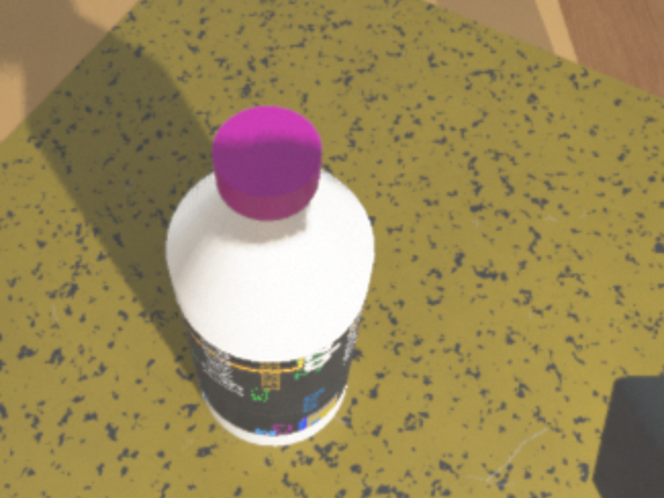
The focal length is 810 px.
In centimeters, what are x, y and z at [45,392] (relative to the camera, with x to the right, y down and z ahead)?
(-13.0, 6.6, 36.4)

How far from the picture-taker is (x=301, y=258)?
237mm

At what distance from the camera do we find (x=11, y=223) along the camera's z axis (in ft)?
1.320

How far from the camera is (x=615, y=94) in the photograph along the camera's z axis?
0.461 m

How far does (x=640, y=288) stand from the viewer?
40.6cm

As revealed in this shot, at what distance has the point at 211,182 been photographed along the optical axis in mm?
247

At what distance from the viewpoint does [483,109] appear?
0.451m

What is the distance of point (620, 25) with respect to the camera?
4.465 feet

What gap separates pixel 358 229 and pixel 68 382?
0.594 feet

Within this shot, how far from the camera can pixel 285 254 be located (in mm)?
234

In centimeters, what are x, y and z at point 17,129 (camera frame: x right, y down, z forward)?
(-17.4, -6.6, 42.9)

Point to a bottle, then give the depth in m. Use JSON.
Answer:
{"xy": [270, 278], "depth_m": 0.238}
